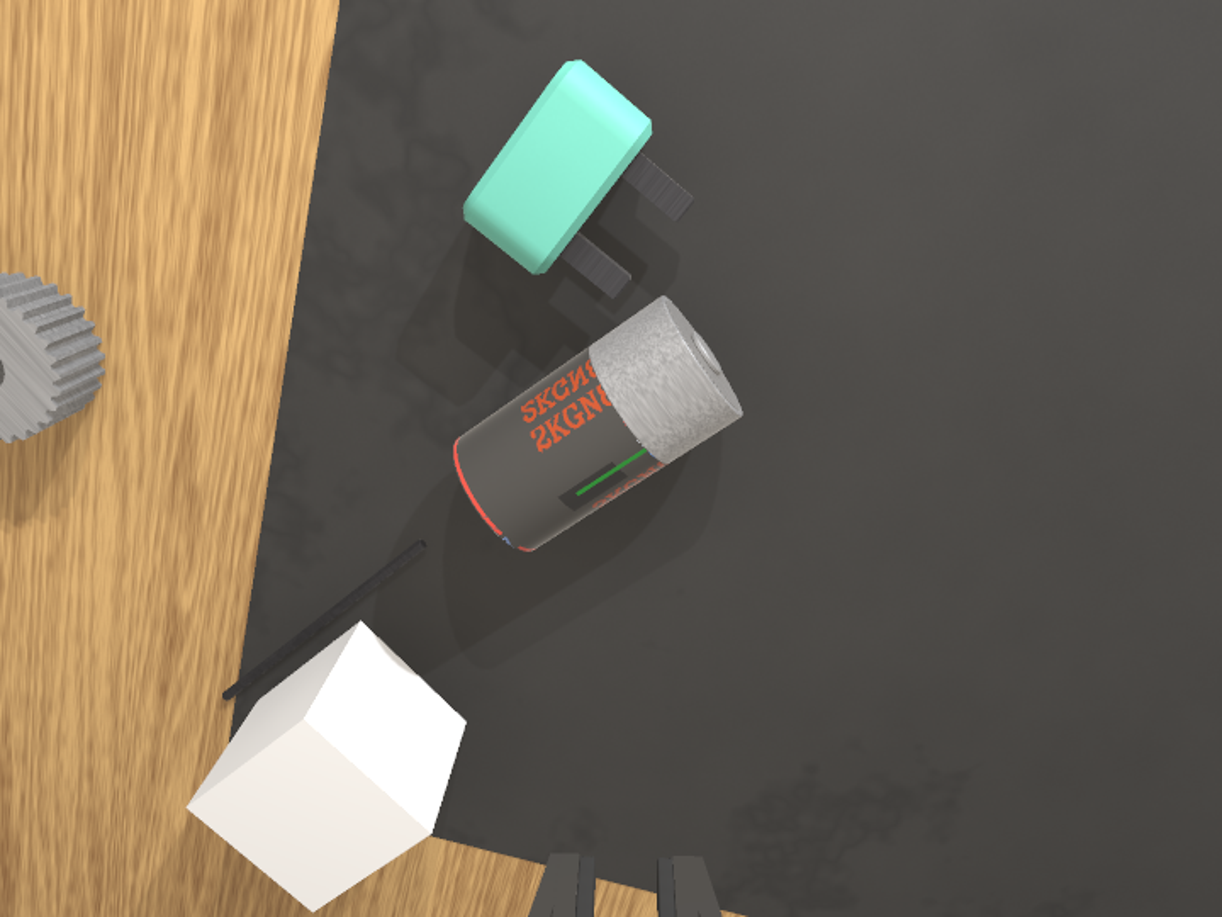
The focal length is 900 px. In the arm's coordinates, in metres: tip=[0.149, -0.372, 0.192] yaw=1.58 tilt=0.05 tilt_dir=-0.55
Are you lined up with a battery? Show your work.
Battery: pixel (594, 427)
Spot straight below the gripper: (642, 479)
Gap right in the picture ~ -0.010 m
Gap up in the picture ~ 0.016 m
Picture right, in the arm's axes = (cos(yaw), sin(yaw)) = (cos(1.58), sin(1.58)) = (-0.009, 1.000)
Picture up, in the arm's axes = (-sin(yaw), cos(yaw)) = (-1.000, -0.009)
Move = gap right * picture right + gap up * picture up = -0.010 * (-0.009, 1.000) + 0.016 * (-1.000, -0.009) = (-0.016, -0.010) m
Goal = tip + move = (0.149, -0.372) + (-0.016, -0.010) = (0.133, -0.382) m
Distance to move = sqrt((-0.016)**2 + (-0.010)**2) = 0.019 m
Lined up (within 0.02 m)? 0.019 < 0.02, so yes
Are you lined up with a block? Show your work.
Block: pixel (333, 770)
Spot straight below the gripper: (642, 479)
Gap right in the picture ~ -0.075 m
Gap up in the picture ~ -0.069 m
Picture right, in the arm's axes = (cos(yaw), sin(yaw)) = (cos(1.58), sin(1.58)) = (-0.009, 1.000)
Picture up, in the arm's axes = (-sin(yaw), cos(yaw)) = (-1.000, -0.009)
Move = gap right * picture right + gap up * picture up = -0.075 * (-0.009, 1.000) + (-0.069) * (-1.000, -0.009) = (0.070, -0.074) m
Goal = tip + move = (0.149, -0.372) + (0.070, -0.074) = (0.219, -0.446) m
Distance to move = sqrt(0.070**2 + (-0.074)**2) = 0.102 m
Lined up (within 0.02 m)? 0.102 >= 0.02, so no
